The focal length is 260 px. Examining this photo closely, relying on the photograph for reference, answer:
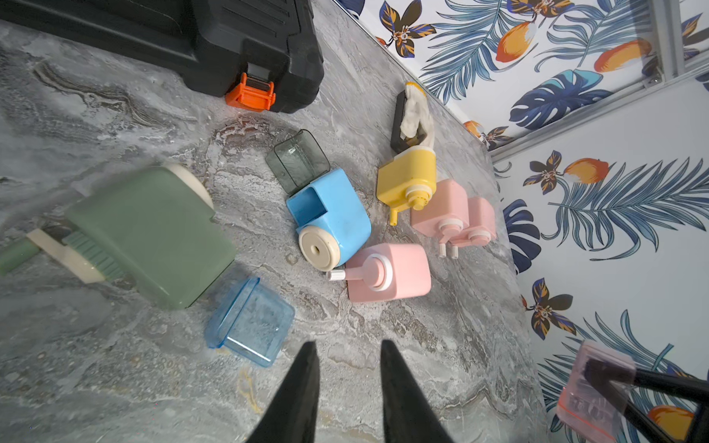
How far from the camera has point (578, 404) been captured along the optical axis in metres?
0.215

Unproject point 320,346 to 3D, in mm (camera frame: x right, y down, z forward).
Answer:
(-35, 119, 271)

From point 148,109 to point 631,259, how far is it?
34.53 inches

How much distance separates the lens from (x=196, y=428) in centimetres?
19.0

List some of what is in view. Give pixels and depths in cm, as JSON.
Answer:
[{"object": "green sharpener", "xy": [153, 234], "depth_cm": 15.5}, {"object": "smoky grey tray", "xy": [297, 162], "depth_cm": 29.4}, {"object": "blue tray", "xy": [250, 323], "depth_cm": 20.7}]

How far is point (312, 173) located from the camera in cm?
30.6

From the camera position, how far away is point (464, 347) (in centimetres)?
43.8

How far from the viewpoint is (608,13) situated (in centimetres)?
50.6

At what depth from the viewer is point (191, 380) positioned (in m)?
0.195

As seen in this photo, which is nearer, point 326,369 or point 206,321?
point 206,321

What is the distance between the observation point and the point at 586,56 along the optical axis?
23.02 inches

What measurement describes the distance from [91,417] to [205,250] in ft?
0.364

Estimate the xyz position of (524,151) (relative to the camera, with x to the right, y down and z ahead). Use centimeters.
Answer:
(53.4, -20.7, 81.8)

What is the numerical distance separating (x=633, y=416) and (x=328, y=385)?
0.247m

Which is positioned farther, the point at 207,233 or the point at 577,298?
the point at 577,298

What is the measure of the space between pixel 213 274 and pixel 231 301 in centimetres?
4.3

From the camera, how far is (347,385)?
28.0 cm

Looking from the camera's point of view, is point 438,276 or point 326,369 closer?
point 326,369
